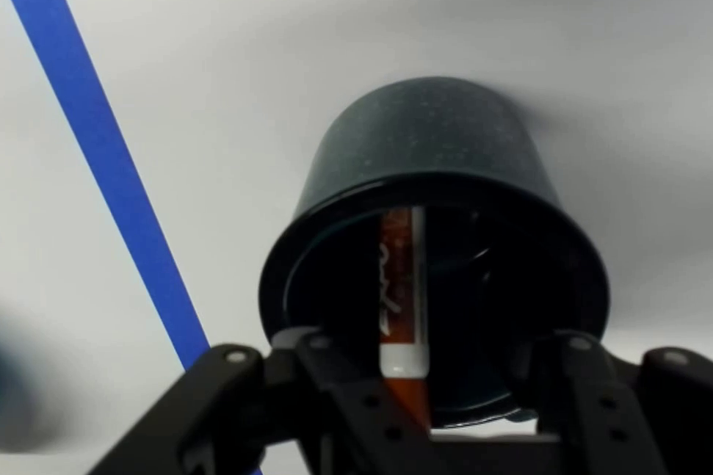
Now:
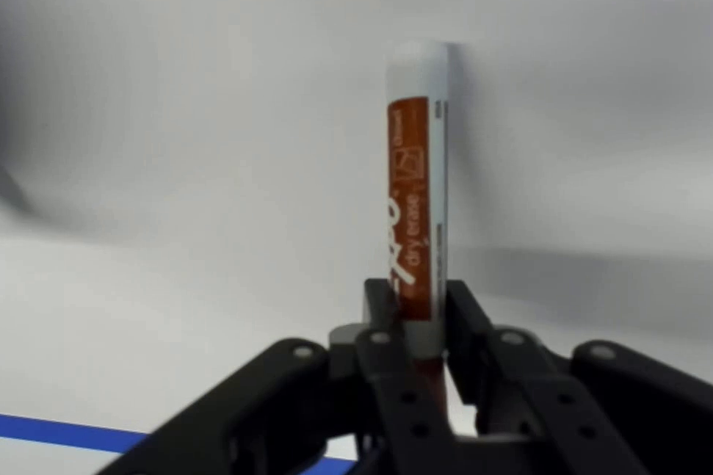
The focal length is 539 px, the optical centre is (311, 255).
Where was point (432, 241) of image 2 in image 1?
moved
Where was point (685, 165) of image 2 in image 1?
out of view
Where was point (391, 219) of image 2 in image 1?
moved
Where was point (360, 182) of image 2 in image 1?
out of view
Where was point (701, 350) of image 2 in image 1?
out of view
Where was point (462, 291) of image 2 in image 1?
on the gripper
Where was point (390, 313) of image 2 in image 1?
on the gripper
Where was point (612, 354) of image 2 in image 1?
on the gripper
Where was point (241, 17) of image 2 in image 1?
out of view
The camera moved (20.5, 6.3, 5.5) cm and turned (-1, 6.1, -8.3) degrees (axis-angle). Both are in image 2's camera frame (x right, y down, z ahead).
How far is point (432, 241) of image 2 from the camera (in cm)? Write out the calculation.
In image 1: it moved, so can't triangulate
Estimated depth ≈ 15.2 cm
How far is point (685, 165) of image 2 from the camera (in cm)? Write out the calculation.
In image 1: out of view, so can't triangulate
Estimated depth ≈ 17.6 cm
